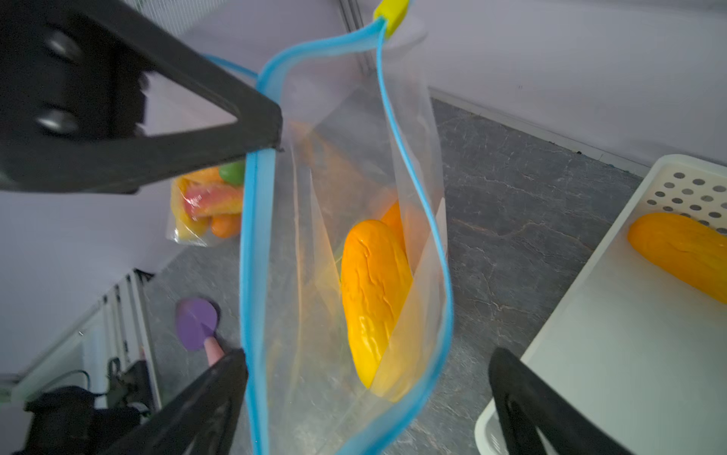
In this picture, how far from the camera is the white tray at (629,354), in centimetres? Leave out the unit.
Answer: 25.9
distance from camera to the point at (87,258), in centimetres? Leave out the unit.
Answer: 50.1
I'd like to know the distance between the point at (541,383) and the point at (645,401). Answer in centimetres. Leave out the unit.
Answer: 29.2
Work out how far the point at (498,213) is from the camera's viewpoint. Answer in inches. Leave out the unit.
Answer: 14.7
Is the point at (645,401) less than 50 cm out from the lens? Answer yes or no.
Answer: Yes.
